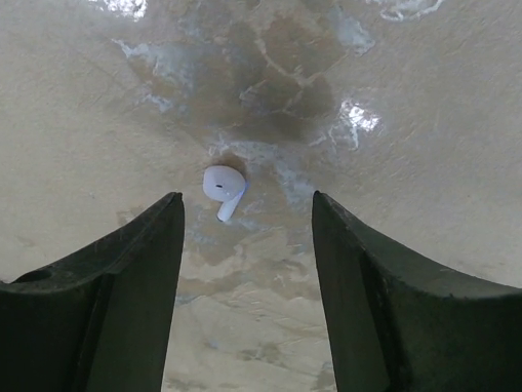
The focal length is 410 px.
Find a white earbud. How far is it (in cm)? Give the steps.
Position in the image: (224, 186)
Edges: (210, 197), (244, 179)
Apparent span = √((244 - 210)² + (197 - 179)²) = 38 px
True span ≈ 1.8 cm
Distance from the camera = focal length · true span / apparent span = 410 · 1.8 / 38 = 19.4 cm
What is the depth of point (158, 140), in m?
0.17
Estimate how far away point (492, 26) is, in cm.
14.1
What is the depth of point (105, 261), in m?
0.08
